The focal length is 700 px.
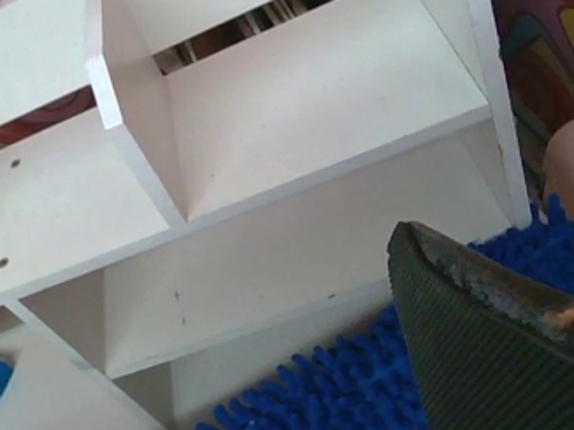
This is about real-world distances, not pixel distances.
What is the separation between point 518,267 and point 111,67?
284mm

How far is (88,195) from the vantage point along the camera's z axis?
45.9 cm

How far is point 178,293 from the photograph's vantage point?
0.547 meters

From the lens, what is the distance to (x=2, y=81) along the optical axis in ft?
1.529

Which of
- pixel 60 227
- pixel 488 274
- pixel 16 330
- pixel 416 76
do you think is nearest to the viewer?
pixel 488 274

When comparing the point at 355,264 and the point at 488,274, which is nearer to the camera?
the point at 488,274

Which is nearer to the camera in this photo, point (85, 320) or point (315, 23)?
point (315, 23)

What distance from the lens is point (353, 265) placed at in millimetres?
512

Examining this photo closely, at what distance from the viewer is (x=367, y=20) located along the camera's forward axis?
0.465 metres

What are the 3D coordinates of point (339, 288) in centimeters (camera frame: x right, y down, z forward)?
(3.5, 5.1, 50.5)

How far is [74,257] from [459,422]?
34.6cm

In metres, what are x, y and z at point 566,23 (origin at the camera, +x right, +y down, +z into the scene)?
(0.216, -0.150, 0.566)

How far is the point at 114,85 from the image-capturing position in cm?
35.4

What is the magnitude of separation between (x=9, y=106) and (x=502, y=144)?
333mm

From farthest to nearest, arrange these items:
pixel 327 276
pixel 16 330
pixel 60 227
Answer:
pixel 16 330
pixel 327 276
pixel 60 227

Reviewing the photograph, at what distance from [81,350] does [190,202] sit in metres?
0.164

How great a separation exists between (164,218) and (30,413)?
0.372m

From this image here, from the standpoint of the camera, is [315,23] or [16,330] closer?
[315,23]

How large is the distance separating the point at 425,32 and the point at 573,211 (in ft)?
0.787

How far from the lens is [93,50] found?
1.158ft

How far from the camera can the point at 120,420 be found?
25.30 inches

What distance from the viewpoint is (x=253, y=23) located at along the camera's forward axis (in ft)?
1.729

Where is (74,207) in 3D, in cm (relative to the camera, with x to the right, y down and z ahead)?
(-14.3, -0.4, 45.7)
